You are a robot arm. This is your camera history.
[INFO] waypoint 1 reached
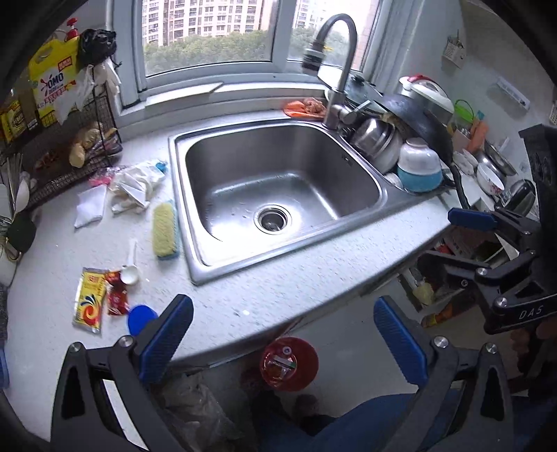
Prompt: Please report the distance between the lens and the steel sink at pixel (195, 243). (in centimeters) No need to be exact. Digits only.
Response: 29

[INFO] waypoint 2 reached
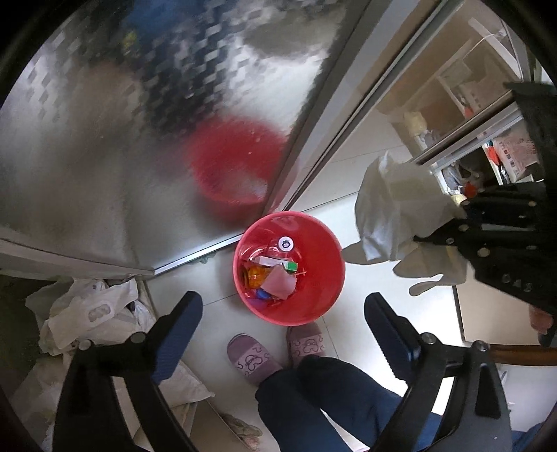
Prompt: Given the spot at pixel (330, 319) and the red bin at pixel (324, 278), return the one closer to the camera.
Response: red bin at pixel (324, 278)

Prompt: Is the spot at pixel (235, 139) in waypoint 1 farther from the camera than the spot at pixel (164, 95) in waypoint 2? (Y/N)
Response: Y

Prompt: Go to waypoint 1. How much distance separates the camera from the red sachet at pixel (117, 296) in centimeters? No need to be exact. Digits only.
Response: 22

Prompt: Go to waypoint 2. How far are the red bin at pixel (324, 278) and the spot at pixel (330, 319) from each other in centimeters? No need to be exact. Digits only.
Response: 23

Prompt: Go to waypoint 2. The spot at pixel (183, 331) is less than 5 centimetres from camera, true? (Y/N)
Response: N

